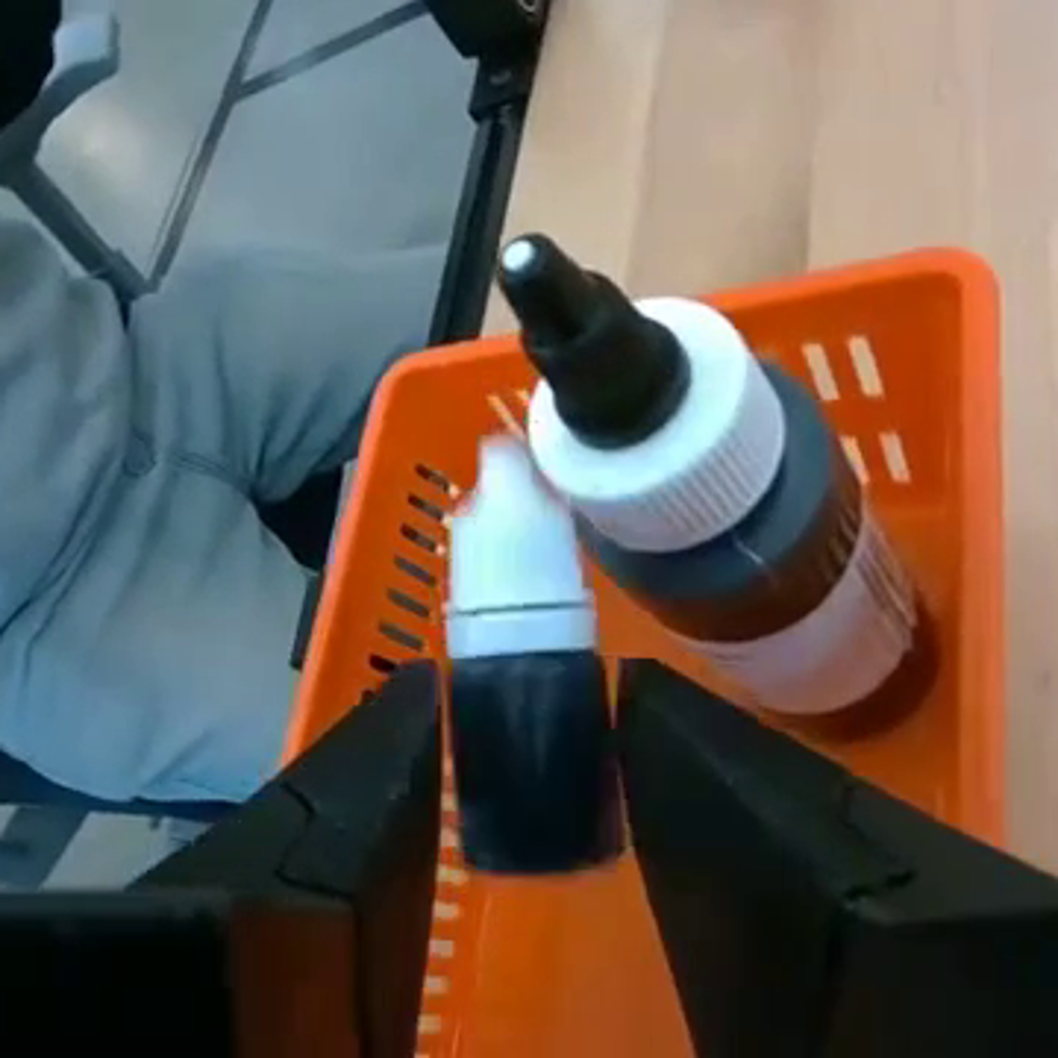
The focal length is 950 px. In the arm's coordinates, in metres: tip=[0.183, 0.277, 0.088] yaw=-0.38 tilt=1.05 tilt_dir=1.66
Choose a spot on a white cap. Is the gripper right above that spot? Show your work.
White cap: at (515, 553)
Spot straight below the gripper: (802, 836)
Offset right in the picture ≈ 0.010 m, ignoring height (the point only appears left of the landing spot because of the viewpoint)
Offset up in the picture ≈ 0.008 m
Picture right, in the arm's axes = (cos(yaw), sin(yaw)) = (cos(-0.38), sin(-0.38)) = (0.929, -0.371)
Picture up, in the arm's axes = (-sin(yaw), cos(yaw)) = (0.371, 0.929)
Move = offset right × picture right + offset up × picture up = 0.010 × (0.929, -0.371) + 0.008 × (0.371, 0.929) = (0.012, 0.004) m
New position = tip + move = (0.183, 0.277) + (0.012, 0.004) = (0.195, 0.281) m
Distance to move = √(0.012² + 0.004²) = 0.013 m
Lined up (within 0.02 m)? 0.013 < 0.02, so yes
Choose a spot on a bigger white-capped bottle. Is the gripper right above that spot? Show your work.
Bigger white-capped bottle: at (724, 530)
Spot straight below the gripper: (802, 836)
Offset right in the picture ≈ 0.023 m, ignoring height (the point only appears left of the landing spot because of the viewpoint)
Offset up in the picture ≈ 0.017 m
Picture right, in the arm's axes = (cos(yaw), sin(yaw)) = (cos(-0.38), sin(-0.38)) = (0.929, -0.371)
Picture up, in the arm's axes = (-sin(yaw), cos(yaw)) = (0.371, 0.929)
Move = offset right × picture right + offset up × picture up = 0.023 × (0.929, -0.371) + 0.017 × (0.371, 0.929) = (0.028, 0.007) m
New position = tip + move = (0.183, 0.277) + (0.028, 0.007) = (0.211, 0.284) m
Distance to move = √(0.028² + 0.007²) = 0.029 m
Lined up (within 0.02 m)? 0.029 ≥ 0.02, so no
